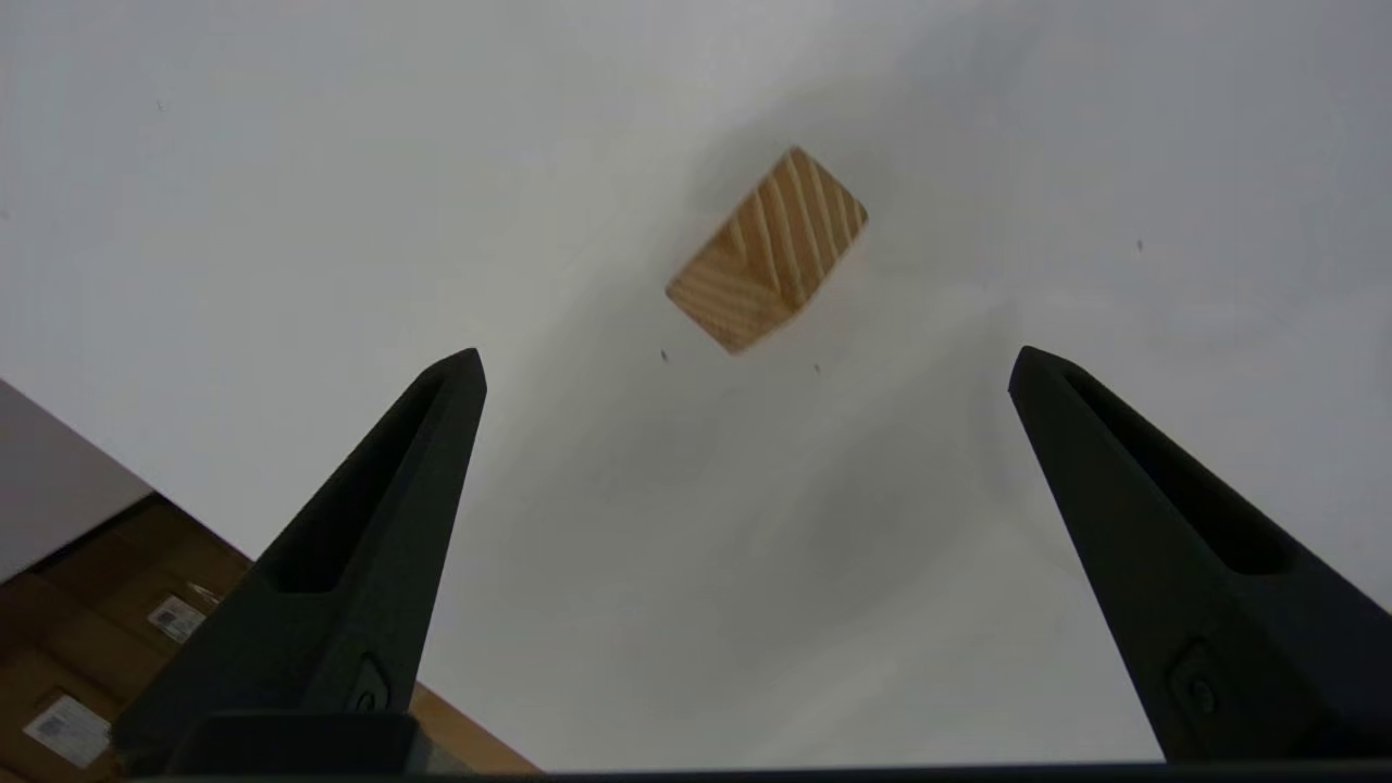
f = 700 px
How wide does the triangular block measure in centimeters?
2.6 centimetres
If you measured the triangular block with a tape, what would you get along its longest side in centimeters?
4.8 centimetres
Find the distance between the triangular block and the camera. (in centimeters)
15.4 centimetres
